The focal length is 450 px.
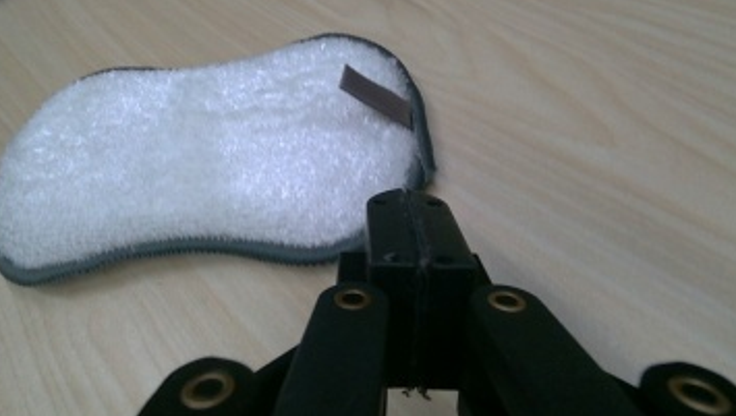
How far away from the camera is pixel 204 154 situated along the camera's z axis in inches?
6.17

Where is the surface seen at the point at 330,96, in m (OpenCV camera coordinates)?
(-0.014, -0.040, 0.161)

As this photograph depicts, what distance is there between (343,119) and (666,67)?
12.5 cm

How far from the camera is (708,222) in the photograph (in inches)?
5.57

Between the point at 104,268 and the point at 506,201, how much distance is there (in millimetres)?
145

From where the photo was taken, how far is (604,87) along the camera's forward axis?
6.70 inches

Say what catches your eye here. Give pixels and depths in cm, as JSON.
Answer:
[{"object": "small dark tag", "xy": [376, 96], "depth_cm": 15.2}]

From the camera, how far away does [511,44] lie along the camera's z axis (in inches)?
7.36

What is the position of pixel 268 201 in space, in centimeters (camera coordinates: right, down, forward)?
(-3.3, -0.2, 14.7)

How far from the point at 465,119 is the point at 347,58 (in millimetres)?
51

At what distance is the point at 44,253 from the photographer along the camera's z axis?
15.2 cm

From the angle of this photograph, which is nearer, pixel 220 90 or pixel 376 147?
pixel 376 147

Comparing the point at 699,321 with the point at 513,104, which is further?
the point at 513,104

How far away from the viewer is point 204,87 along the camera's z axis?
0.17 m

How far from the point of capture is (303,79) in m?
0.17

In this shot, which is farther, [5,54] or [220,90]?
[5,54]

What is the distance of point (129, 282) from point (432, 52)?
0.15 metres

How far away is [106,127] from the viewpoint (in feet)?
0.56
